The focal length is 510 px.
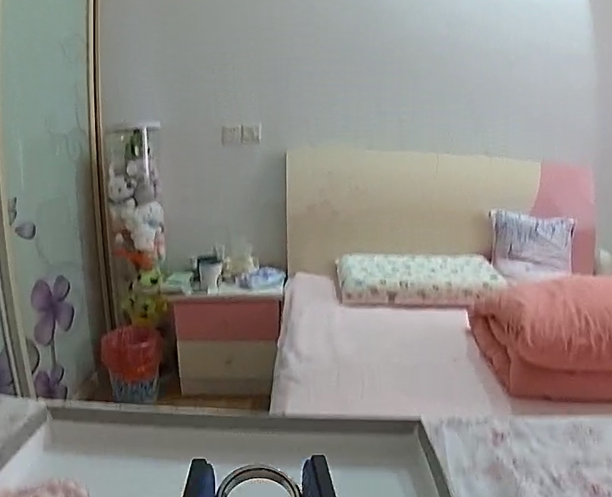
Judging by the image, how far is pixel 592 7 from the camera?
222.2 centimetres

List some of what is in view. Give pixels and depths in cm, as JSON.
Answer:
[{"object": "grey tray", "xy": [436, 471], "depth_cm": 33.4}]

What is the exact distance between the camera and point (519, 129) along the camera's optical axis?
2.325 m

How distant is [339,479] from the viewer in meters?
0.364

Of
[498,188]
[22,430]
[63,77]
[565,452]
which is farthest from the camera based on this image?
[498,188]

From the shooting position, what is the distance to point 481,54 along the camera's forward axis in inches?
89.81

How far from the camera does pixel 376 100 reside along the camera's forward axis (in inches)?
91.49

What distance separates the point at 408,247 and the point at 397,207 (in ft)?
0.620

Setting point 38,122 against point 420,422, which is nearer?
point 420,422

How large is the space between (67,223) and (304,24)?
1.403 m

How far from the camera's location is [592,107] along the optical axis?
2.296m

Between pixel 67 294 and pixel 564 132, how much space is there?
245.2cm

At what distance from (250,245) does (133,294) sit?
0.586m

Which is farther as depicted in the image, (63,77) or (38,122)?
(63,77)

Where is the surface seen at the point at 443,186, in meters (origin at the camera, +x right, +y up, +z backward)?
(0.627, 0.298, -2.304)

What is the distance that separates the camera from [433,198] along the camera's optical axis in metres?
2.309

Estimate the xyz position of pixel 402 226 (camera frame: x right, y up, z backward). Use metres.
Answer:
(0.437, 0.108, -2.322)

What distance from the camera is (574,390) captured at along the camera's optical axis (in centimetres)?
113.2
